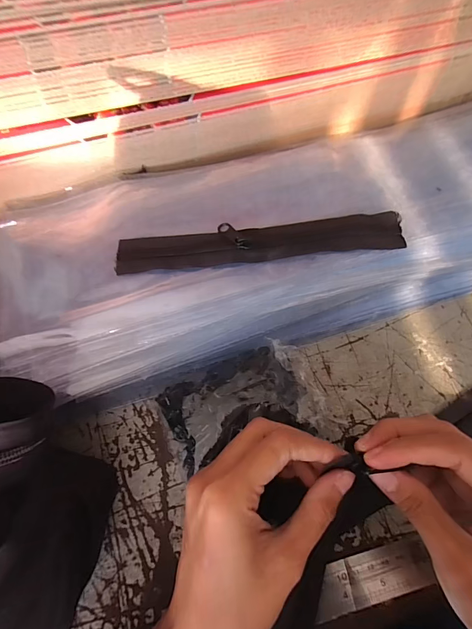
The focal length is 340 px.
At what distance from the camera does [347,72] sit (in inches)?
11.31

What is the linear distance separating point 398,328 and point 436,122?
19.9cm

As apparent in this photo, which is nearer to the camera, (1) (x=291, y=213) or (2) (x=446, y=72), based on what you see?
(1) (x=291, y=213)

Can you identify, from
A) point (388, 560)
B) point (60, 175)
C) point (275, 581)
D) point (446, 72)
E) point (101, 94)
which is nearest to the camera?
point (275, 581)

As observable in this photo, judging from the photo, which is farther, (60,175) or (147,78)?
(60,175)

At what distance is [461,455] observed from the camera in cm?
15.4

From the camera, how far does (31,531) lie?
0.149 metres

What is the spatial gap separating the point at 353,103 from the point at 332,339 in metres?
0.216

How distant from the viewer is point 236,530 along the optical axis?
15.3cm

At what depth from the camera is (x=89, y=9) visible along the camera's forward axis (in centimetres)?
21.1

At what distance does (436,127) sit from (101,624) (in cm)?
46.1

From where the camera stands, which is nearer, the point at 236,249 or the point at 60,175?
the point at 236,249

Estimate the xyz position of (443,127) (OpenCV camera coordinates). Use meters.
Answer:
(0.190, -0.170, 0.312)

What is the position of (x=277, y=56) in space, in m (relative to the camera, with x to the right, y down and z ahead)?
(0.032, -0.198, 0.262)

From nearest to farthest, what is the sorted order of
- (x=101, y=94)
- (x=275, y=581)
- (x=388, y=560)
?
(x=275, y=581), (x=388, y=560), (x=101, y=94)

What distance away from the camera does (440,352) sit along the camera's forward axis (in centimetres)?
27.9

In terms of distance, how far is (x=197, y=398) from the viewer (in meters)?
0.235

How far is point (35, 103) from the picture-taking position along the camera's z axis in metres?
0.242

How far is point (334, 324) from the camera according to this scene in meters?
0.282

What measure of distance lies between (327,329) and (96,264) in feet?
0.615

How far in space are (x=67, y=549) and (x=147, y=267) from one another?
17.0 centimetres

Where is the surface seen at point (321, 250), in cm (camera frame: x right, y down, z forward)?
(6.2, -4.7, 24.9)

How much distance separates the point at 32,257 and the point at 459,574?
0.313m
